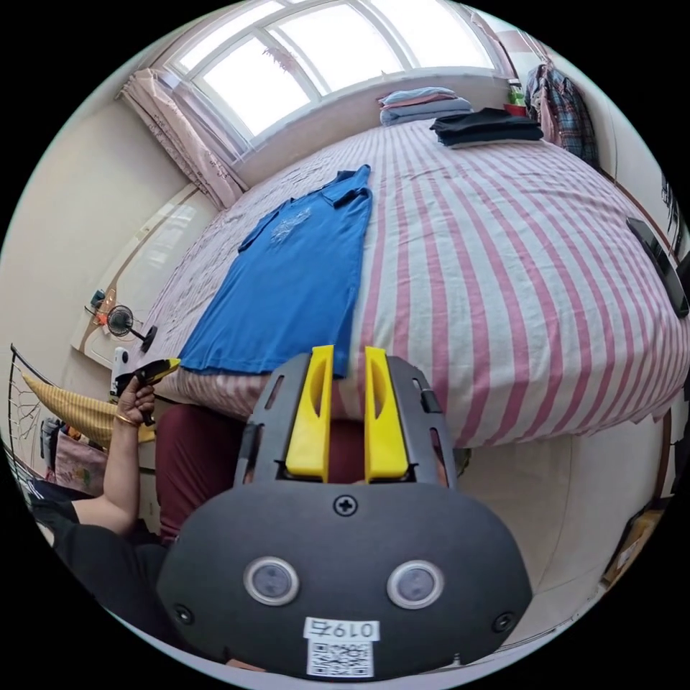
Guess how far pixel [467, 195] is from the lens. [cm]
~29.6 cm
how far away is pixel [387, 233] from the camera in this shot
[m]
~0.350 m
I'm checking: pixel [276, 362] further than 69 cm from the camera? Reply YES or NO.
NO
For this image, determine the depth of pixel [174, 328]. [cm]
~79.5 cm
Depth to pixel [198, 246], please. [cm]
~151.3 cm
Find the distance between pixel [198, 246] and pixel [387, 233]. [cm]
~208.9 cm
